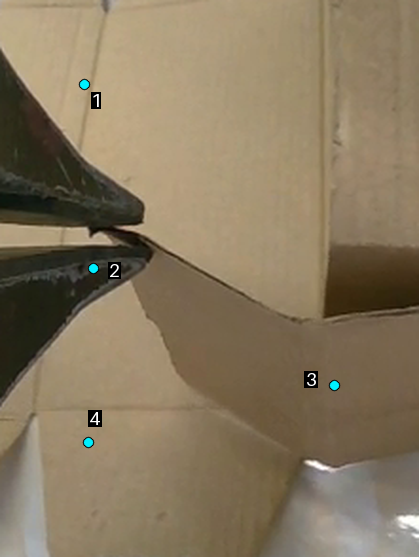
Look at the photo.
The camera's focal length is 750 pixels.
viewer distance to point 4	9 inches.
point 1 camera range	12 inches.
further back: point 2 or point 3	Point 3.
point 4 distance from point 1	6 inches.
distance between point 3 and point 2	3 inches.
